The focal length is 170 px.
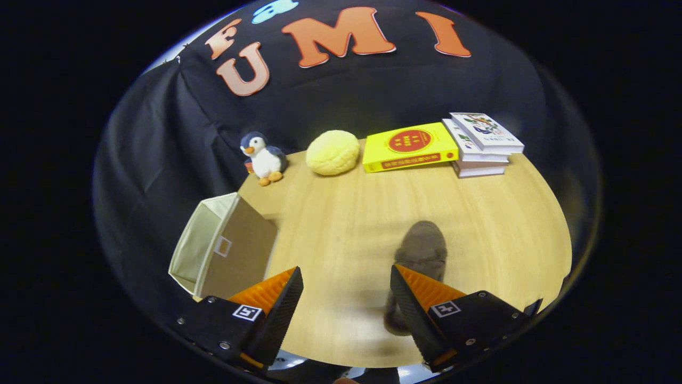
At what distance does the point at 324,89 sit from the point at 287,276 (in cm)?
69.4

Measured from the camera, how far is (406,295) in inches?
3.70

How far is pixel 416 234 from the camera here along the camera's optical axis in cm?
26.3

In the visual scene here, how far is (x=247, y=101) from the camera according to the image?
62.2cm

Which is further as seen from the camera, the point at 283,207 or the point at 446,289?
the point at 283,207

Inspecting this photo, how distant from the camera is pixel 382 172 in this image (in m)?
0.480

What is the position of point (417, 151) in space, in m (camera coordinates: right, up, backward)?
(0.186, 0.141, -0.415)

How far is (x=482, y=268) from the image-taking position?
226mm

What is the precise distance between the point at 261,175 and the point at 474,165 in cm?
68.8

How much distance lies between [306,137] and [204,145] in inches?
25.12

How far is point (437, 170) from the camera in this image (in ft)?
1.384

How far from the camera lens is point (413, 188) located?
0.409 meters

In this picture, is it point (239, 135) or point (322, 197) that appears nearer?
point (322, 197)

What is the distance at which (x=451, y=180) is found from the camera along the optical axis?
1.266 feet

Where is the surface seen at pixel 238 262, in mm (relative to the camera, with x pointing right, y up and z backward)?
(-220, -147, -286)

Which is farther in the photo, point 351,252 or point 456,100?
point 456,100

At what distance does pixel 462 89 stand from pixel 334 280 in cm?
78.6

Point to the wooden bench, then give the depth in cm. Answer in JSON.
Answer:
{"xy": [495, 224], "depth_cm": 26.8}
